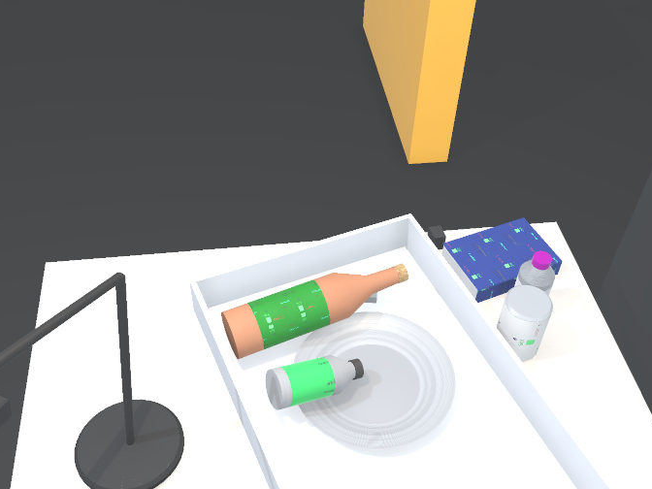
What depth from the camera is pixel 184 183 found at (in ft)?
7.928

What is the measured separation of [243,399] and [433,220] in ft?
4.506

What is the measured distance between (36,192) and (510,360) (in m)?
1.729

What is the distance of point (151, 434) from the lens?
3.564 ft

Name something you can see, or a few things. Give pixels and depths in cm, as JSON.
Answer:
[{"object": "block", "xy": [437, 236], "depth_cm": 135.6}, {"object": "bottle", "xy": [303, 309], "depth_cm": 116.0}, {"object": "plate", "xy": [388, 384], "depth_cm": 116.4}]

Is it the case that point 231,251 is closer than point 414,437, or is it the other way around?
point 414,437

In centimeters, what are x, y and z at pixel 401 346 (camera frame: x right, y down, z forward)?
(12.0, 16.4, 121.2)

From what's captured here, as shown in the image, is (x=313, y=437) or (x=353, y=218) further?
(x=353, y=218)

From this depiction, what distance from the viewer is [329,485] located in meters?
1.052

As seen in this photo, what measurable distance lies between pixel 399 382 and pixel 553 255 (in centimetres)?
38.3

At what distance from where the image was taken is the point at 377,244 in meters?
1.342

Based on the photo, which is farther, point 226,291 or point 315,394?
point 226,291

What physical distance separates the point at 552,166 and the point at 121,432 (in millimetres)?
1862

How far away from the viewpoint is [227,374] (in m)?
1.116

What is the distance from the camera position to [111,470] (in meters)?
1.047

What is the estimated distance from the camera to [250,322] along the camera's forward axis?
3.740 ft

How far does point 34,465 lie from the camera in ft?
3.512

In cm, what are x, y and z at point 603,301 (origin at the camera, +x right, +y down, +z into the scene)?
(60.3, 12.3, 162.2)
